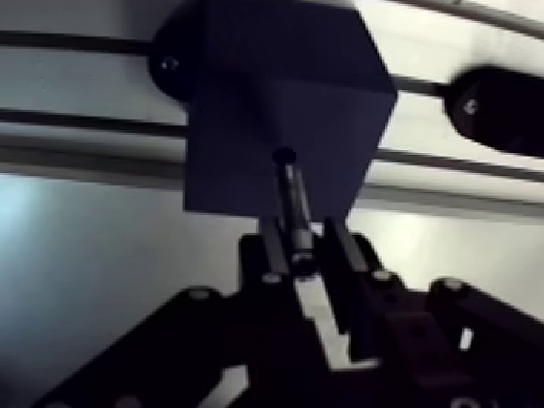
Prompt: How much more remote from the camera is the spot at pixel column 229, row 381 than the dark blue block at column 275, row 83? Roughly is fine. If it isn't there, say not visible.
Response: Depth difference is 11 inches.

